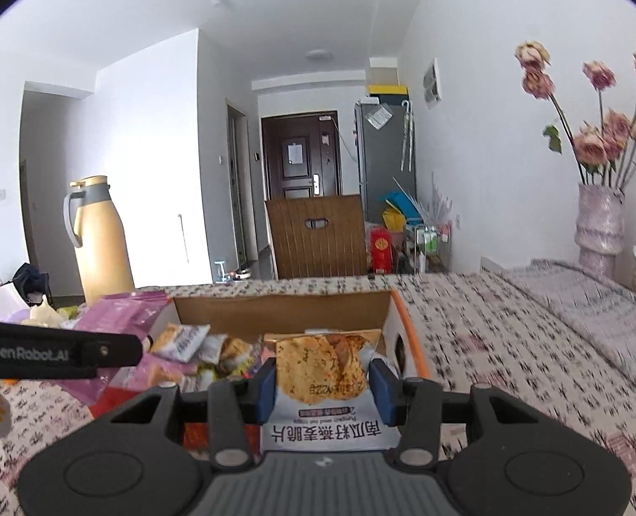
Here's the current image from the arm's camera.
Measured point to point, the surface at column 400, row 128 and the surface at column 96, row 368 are 10.6 feet apart.
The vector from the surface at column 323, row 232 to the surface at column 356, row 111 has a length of 7.1 feet.
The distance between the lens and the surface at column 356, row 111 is 9.5 feet.
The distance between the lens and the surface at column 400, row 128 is 9.5 feet.
